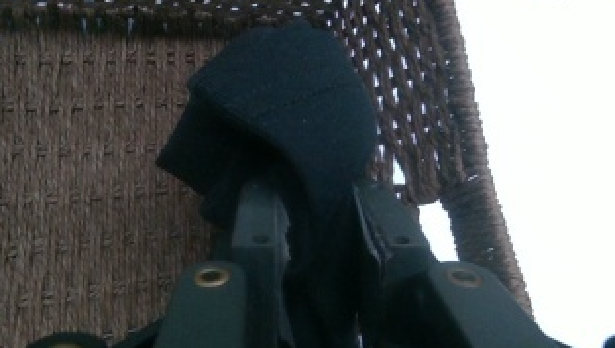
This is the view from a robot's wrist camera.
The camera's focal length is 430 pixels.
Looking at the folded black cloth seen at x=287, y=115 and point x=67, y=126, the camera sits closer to the folded black cloth seen at x=287, y=115.
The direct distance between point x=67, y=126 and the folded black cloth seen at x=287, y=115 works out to 18 cm.
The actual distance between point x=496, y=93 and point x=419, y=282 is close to 35 cm.
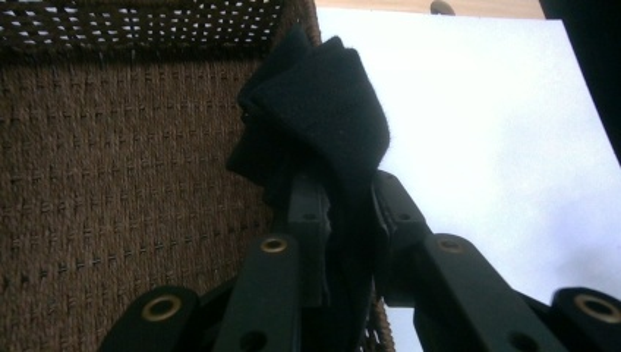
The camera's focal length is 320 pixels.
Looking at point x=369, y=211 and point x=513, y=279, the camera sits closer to point x=369, y=211.
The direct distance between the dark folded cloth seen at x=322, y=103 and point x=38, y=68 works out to 30 cm.
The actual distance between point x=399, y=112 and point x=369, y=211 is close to 33 cm.
